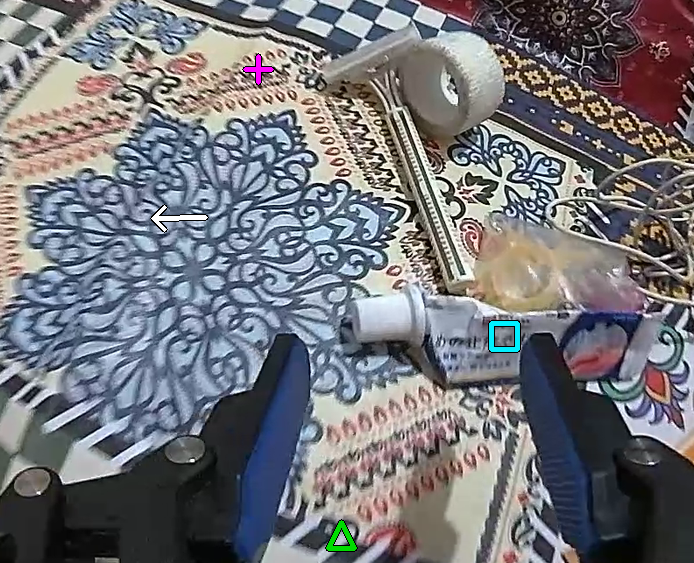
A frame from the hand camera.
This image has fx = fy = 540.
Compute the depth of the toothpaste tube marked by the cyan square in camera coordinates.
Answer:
0.158 meters
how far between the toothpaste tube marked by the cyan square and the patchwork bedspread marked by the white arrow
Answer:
0.117 meters
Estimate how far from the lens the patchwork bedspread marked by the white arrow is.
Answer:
0.169 meters
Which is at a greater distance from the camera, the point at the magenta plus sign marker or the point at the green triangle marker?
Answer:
the point at the magenta plus sign marker
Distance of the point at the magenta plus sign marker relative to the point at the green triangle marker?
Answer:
0.173 meters
